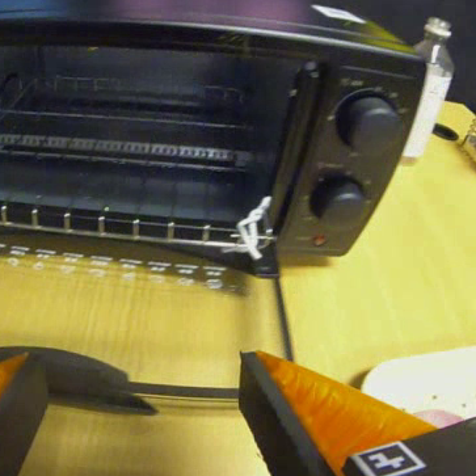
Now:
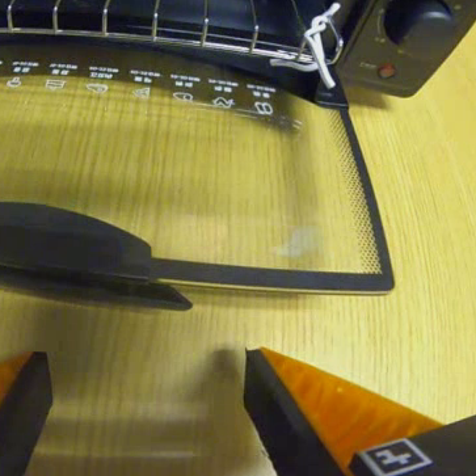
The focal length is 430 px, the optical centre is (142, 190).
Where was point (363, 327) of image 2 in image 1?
hidden
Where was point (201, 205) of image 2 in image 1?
[171, 355]
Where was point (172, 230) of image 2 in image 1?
[150, 368]
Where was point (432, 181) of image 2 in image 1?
[367, 319]
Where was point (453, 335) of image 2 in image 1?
hidden
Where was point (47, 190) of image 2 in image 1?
[60, 342]
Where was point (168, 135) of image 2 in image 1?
[149, 302]
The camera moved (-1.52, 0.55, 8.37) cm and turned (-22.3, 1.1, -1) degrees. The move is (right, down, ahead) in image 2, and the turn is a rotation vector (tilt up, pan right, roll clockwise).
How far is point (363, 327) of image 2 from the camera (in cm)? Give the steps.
Match in image 1: hidden, so can't triangulate
Depth ≈ 17.5 cm
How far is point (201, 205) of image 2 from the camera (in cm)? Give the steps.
Match in image 1: (171, 355)
Lens distortion: too large to triangulate
Depth ≈ 20.3 cm
